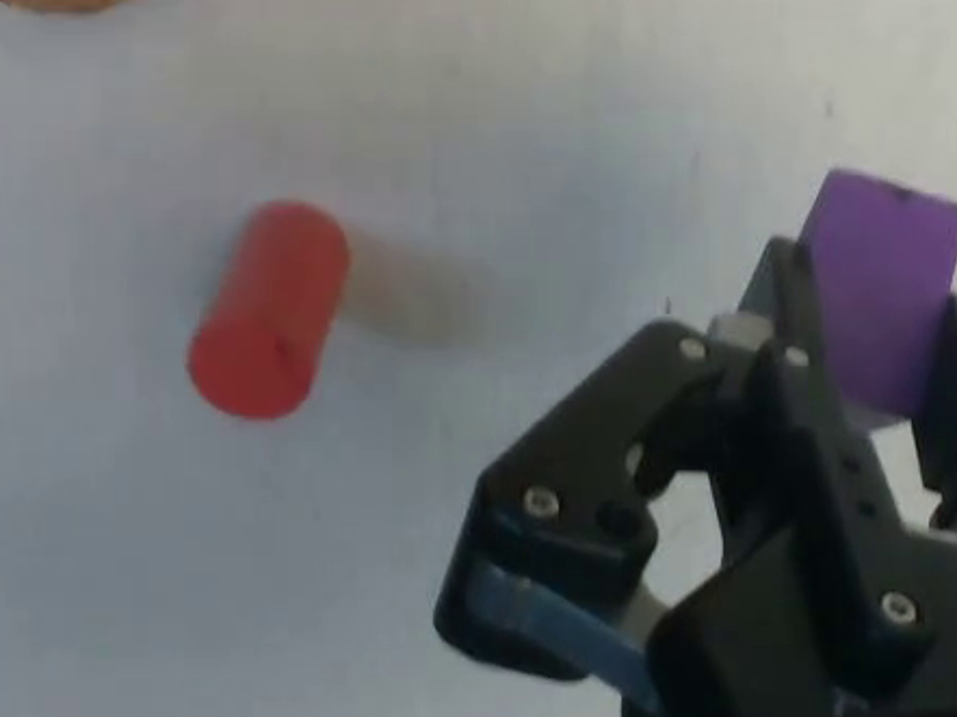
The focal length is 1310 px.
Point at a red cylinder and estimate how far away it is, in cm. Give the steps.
Pixel: (258, 343)
Edges: (221, 293), (328, 329)
Size in the image = √((328 − 221)² + (329 − 293)²) = 113 px
Actual size ≈ 2.6 cm
Depth = focal length × actual size / size in the image = 1310 × 2.6 / 113 = 30.1 cm
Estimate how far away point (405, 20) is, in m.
0.324
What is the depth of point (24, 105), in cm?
33.5
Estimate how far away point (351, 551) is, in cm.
43.4
